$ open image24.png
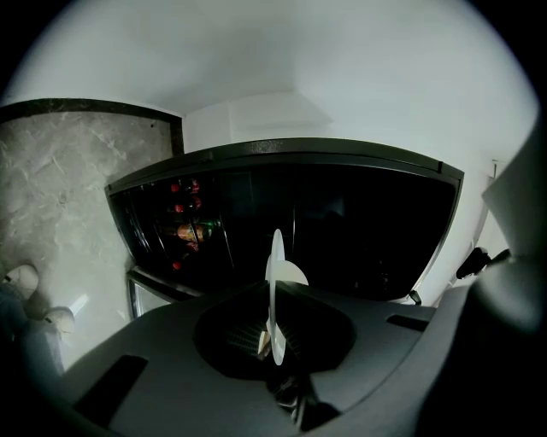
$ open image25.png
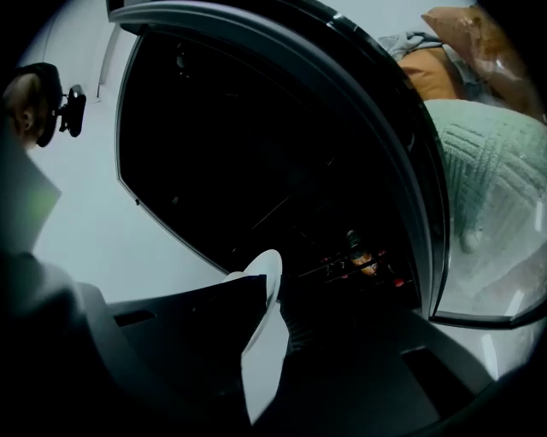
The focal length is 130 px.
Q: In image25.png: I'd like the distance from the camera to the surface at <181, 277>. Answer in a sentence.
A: Along the camera's viewing axis, the surface at <181, 277> is 455 mm out.
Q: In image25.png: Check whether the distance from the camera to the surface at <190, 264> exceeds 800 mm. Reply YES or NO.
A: NO
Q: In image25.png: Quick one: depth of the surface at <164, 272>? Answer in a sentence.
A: The distance from the camera to the surface at <164, 272> is 421 mm.
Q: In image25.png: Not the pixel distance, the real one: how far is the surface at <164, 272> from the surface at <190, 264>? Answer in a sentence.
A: The real-world distance between the surface at <164, 272> and the surface at <190, 264> is approximately 121 mm.
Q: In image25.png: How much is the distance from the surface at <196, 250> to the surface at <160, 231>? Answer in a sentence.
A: The estimated distance from the surface at <160, 231> to the surface at <196, 250> is 194 mm.
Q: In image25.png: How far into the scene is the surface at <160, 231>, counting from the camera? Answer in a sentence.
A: Measured from the camera, the surface at <160, 231> is 487 mm away.
